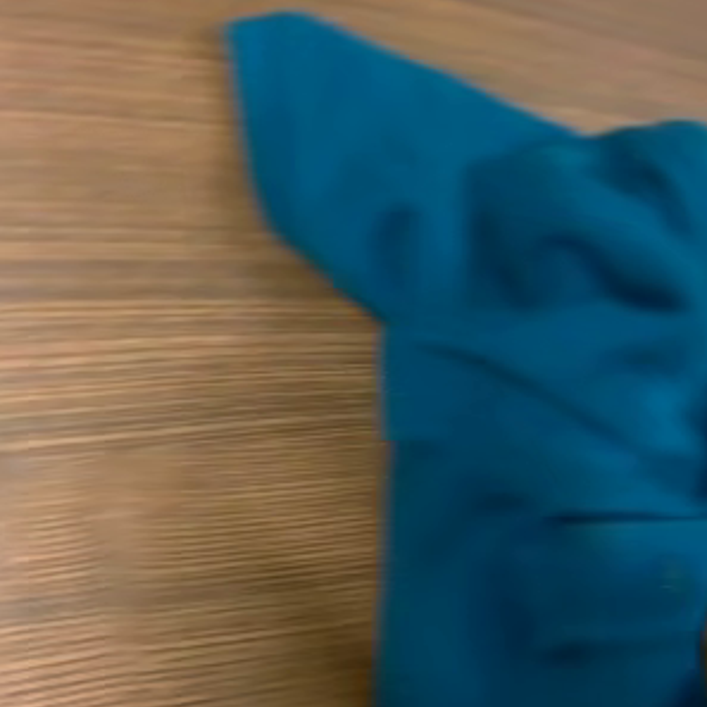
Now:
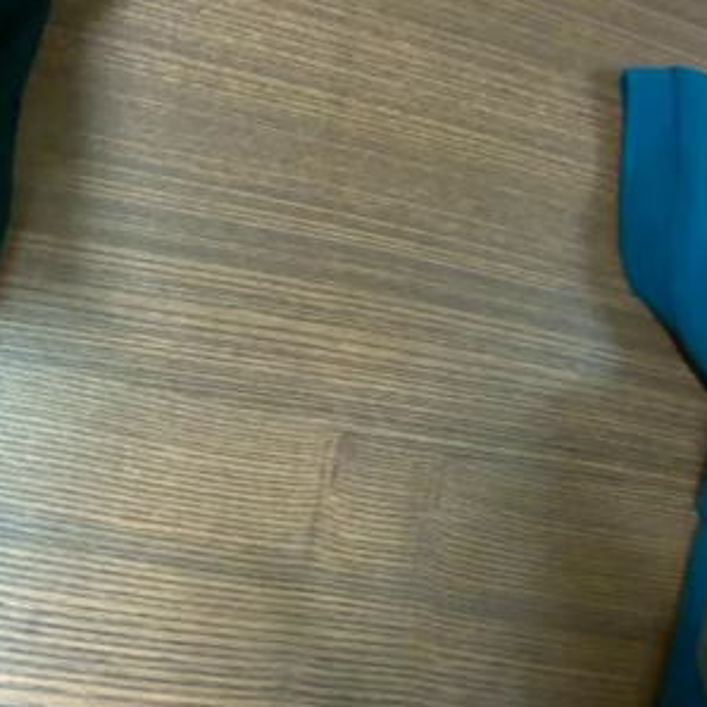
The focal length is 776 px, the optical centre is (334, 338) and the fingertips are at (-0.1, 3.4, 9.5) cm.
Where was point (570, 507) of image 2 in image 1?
[256, 468]
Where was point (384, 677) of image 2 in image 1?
[87, 693]
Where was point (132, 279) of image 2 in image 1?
out of view
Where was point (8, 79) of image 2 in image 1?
out of view
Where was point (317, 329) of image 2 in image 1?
out of view
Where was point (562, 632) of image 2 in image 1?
[272, 594]
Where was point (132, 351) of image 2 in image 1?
out of view
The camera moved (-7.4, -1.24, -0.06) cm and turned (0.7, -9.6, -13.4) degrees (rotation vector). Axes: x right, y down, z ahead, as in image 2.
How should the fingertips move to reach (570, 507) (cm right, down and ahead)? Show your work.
Match in image 1: (256, 468)
Lens distortion: small
Without the rotation = (256, 468) rotated by (-0.7, 9.6, 13.4) degrees = (356, 470)
Parallax in x = 356 − 570 = -214 px
Pixels from centre = 356 − 334 = 22 px
Depth = (focal length × move right − pixels from centre × move ahead) ÷ parallax = (776 × (-7.4) − 22 × (-0.06)) ÷ (-214) = (-5742.4 − (-1.32)) ÷ (-214) = -5741.08 ÷ (-214) = 26.8 cm
Right of the camera = (x − centre x) × depth ÷ focal length = (570 − 334) × 26.8 ÷ 776 = 8.2 cm
Down from the camera = (y − centre y) × depth ÷ focal length = (507 − 338) × 26.8 ÷ 776 = 5.8 cm
Offset = (right, down, depth) − fingertips = (8.2, 5.8, 26.8) − (-0.1, 3.4, 9.5) = (8.3, 2.4, 17.3) cm
Between the fingers? no
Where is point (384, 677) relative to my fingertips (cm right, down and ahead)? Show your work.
Match in image 1: (87, 693)
Lens distortion: small
Without the rotation = (87, 693) rotated by (-0.7, 9.6, 13.4) degrees = (150, 638)
Parallax in x = 150 − 384 = -234 px
Pixels from centre = 150 − 334 = -184 px
Depth = (focal length × move right − pixels from centre × move ahead) ÷ parallax = (776 × (-7.4) − (-184) × (-0.06)) ÷ (-234) = (-5742.4 − 11.04) ÷ (-234) = -5753.44 ÷ (-234) = 24.6 cm
Right of the camera = (x − centre x) × depth ÷ focal length = (384 − 334) × 24.6 ÷ 776 = 1.6 cm
Down from the camera = (y − centre y) × depth ÷ focal length = (677 − 338) × 24.6 ÷ 776 = 10.7 cm
Offset = (right, down, depth) − fingertips = (1.6, 10.7, 24.6) − (-0.1, 3.4, 9.5) = (1.7, 7.3, 15.1) cm
Between the fingers? no
